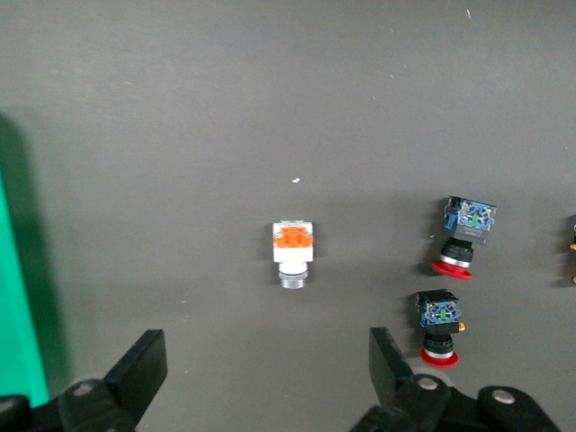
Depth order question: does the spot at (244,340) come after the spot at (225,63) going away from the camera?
Yes

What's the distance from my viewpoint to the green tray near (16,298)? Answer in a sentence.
Relative to the camera, the green tray near (16,298) sits at a depth of 332 millimetres.

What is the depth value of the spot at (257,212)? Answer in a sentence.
In this image, the depth of the spot at (257,212) is roughly 351 millimetres.

